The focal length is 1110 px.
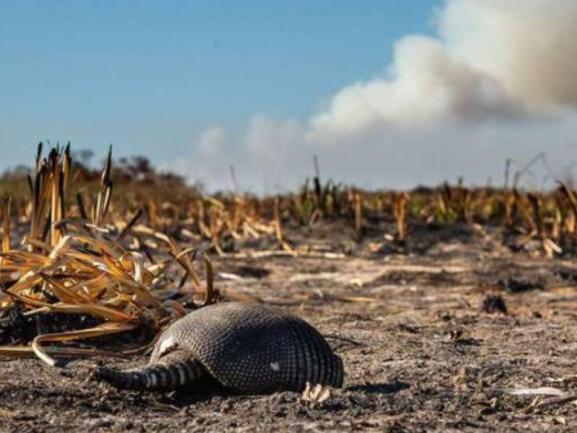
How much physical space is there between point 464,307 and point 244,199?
5473 mm

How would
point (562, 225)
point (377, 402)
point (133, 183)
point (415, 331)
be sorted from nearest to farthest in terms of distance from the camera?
point (377, 402) < point (415, 331) < point (562, 225) < point (133, 183)

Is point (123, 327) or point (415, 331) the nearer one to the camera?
point (123, 327)

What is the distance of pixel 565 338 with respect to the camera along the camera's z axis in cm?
557

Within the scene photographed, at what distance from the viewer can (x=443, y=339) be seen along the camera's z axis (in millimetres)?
5360

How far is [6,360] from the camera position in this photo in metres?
4.32

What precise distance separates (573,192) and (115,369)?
644 cm

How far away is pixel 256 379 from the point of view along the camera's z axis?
149 inches

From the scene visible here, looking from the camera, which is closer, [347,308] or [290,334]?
[290,334]

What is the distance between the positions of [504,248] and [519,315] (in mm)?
3954

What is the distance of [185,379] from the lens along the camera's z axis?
3705 millimetres

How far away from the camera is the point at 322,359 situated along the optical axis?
3898 millimetres

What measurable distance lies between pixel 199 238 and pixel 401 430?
8.05 m

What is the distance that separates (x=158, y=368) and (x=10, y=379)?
2.04 feet

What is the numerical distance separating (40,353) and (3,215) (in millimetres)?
1034

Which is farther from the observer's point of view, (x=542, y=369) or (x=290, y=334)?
(x=542, y=369)

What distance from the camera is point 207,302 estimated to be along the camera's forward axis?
506cm

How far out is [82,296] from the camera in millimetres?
4660

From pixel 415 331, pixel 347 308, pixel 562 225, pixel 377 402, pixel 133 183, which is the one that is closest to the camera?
pixel 377 402

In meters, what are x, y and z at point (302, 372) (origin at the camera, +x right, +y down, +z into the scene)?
(0.05, 0.54, 3.84)

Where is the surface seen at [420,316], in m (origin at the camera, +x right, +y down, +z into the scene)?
(0.77, 0.58, 6.47)

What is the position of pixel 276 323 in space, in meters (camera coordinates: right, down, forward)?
(-0.04, 0.38, 3.88)

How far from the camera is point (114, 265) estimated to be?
4757 millimetres
